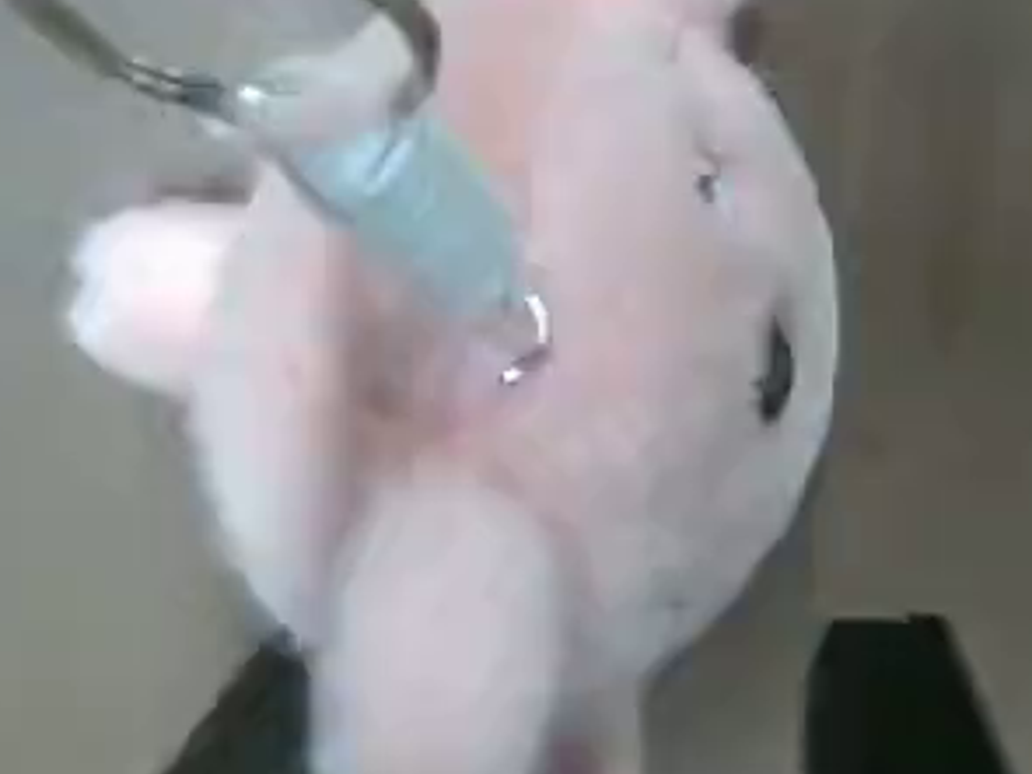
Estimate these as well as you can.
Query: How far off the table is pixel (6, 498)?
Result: about 0.000 m
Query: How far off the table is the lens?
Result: about 0.185 m
